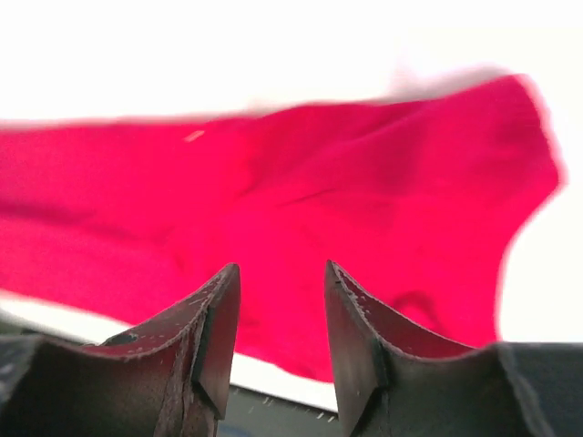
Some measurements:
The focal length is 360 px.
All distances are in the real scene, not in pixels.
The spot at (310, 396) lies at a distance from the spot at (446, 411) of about 310 millimetres.
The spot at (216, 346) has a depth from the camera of 91 millimetres.
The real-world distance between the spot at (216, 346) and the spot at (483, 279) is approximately 184 millimetres.
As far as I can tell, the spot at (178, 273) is 310 millimetres from the camera.
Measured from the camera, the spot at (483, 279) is 215 millimetres away.
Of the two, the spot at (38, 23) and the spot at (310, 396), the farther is the spot at (310, 396).
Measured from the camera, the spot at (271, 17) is 201 millimetres away.
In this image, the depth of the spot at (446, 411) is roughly 43 millimetres.
